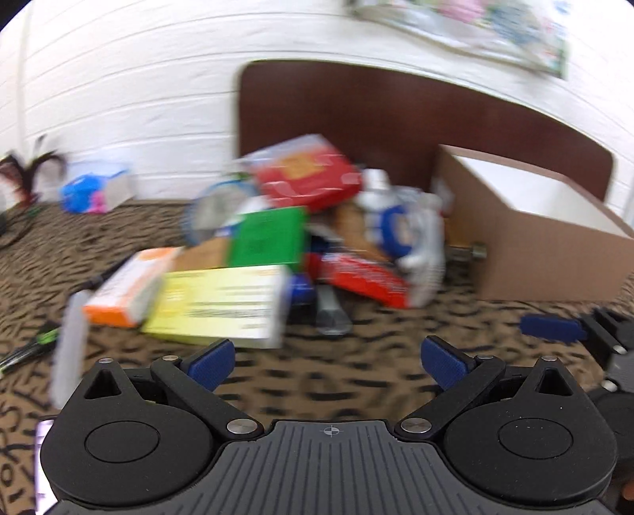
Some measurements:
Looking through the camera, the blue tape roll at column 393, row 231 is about 0.291 m away.
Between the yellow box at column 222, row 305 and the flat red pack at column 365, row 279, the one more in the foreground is the yellow box.
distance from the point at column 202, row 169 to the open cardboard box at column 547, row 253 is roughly 0.569 m
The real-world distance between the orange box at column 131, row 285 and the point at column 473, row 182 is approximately 0.409 m.
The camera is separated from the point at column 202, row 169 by 0.504 m.
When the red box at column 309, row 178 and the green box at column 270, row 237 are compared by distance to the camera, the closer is the green box.
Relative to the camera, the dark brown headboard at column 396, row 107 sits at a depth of 0.433 m.
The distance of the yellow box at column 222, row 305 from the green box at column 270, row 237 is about 0.072 m.
